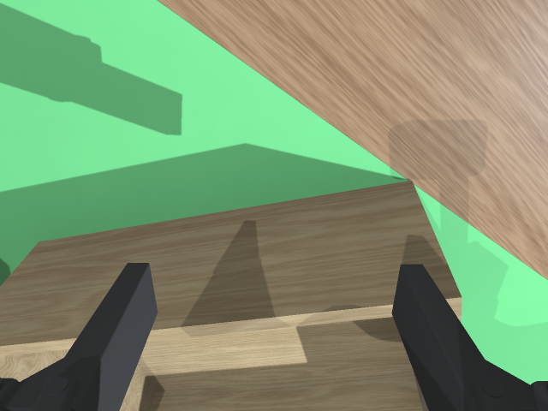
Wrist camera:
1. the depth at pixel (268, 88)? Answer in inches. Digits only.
7.8
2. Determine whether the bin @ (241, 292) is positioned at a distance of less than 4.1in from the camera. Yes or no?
No
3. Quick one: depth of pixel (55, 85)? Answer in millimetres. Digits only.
205
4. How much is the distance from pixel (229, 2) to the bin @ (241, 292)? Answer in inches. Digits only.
5.3
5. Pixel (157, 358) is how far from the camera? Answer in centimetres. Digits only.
33.9
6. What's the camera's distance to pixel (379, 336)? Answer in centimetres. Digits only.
30.2
